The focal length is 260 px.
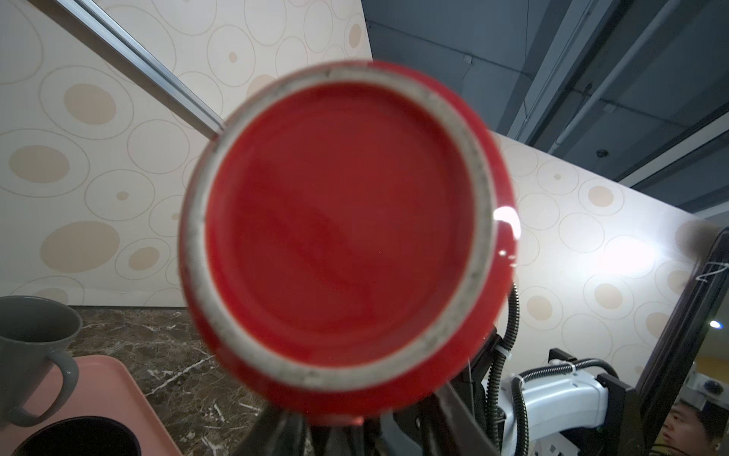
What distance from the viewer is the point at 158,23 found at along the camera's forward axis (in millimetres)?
408

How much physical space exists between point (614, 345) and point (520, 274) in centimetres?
23.9

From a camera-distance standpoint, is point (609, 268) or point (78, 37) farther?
point (609, 268)

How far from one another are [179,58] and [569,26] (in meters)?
2.508

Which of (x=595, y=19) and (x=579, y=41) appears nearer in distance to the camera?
(x=595, y=19)

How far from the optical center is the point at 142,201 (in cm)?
52.3

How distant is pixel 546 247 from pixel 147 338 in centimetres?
97.2

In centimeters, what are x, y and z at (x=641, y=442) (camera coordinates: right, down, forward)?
(34.3, 24.5, 31.1)

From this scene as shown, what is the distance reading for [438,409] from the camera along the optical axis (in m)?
0.071

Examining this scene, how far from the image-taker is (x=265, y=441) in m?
0.061

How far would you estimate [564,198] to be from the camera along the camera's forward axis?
0.713 meters

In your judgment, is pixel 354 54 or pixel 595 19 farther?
pixel 595 19

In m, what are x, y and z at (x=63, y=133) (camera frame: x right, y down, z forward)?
(-0.456, -0.136, 0.390)

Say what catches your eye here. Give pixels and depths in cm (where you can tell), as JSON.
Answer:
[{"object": "pink tray", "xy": [103, 390], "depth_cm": 37.9}, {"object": "grey mug", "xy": [35, 347]}]

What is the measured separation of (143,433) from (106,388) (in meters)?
0.090

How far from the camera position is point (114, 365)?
1.363ft

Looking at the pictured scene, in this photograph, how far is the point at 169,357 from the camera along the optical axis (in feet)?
1.685

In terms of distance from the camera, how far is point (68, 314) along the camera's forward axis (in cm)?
31.5
